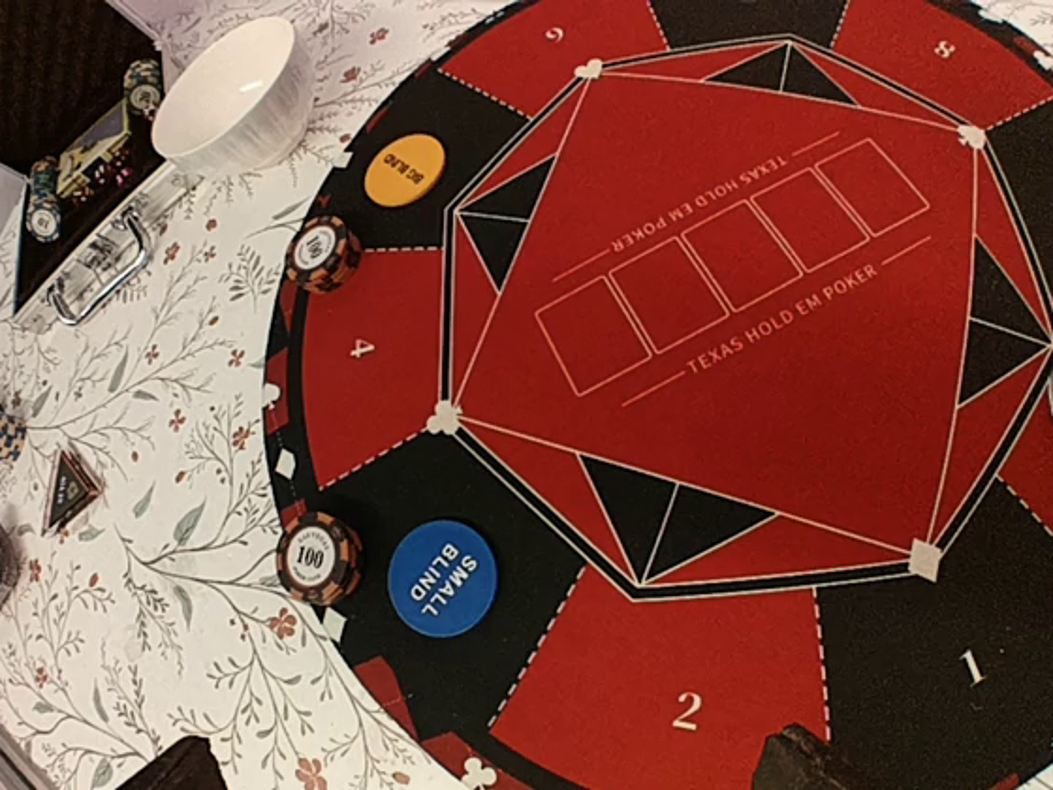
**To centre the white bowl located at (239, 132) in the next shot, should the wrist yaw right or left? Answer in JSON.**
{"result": "left"}

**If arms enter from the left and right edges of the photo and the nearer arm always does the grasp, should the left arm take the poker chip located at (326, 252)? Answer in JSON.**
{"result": "yes"}

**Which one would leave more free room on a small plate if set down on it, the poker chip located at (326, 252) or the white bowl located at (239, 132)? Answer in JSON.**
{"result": "the poker chip"}

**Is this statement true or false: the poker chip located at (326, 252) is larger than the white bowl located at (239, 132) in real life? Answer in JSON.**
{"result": "false"}

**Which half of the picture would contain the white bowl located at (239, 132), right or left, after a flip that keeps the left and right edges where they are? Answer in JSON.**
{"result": "left"}

